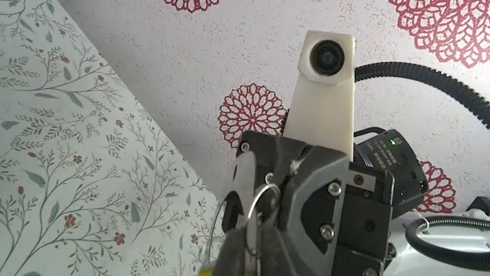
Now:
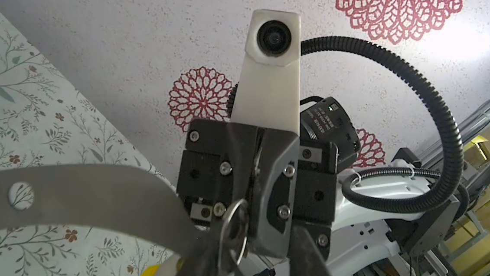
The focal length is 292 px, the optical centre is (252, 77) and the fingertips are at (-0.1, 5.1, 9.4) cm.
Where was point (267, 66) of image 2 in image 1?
[319, 84]
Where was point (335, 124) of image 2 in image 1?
[398, 159]
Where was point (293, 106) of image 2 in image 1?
[346, 128]
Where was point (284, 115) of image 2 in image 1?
[336, 136]
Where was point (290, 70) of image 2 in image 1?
[343, 89]
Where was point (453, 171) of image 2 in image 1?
out of view
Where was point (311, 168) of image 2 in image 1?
[364, 196]
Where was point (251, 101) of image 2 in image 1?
[302, 119]
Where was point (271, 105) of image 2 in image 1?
[322, 124]
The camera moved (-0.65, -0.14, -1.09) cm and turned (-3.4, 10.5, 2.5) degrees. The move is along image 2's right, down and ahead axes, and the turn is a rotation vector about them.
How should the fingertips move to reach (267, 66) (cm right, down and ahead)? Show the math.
In image 1: (319, 84)
Lens distortion: small
Without the rotation = (319, 84) rotated by (3.4, -10.5, -2.5) degrees = (264, 65)
Shift in x = 264 - 267 = -3 px, too small to triangulate
Depth by eye ≈ 18.9 cm
Right of the camera = (x - centre x) × depth / focal length = (267 - 252) × 18.9 / 292 = 1.0 cm
Down from the camera = (y - centre y) × depth / focal length = (66 - 77) × 18.9 / 292 = -0.7 cm
Offset = (right, down, depth) - fingertips = (1.0, -0.7, 18.9) - (-0.1, 5.1, 9.4) = (1.1, -5.8, 9.5) cm
Between the fingers? no
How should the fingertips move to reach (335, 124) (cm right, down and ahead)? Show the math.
In image 1: (398, 159)
Lens distortion: small
Without the rotation = (398, 159) rotated by (3.4, -10.5, -2.5) degrees = (337, 131)
Shift in y = 131 - 124 = 7 px, too small to triangulate
Depth by eye ≈ 26.6 cm
Right of the camera ≈ 7.6 cm
Down from the camera ≈ 4.0 cm
Offset = (right, down, depth) - fingertips = (7.6, 4.0, 26.6) - (-0.1, 5.1, 9.4) = (7.7, -1.1, 17.2) cm
Between the fingers? no
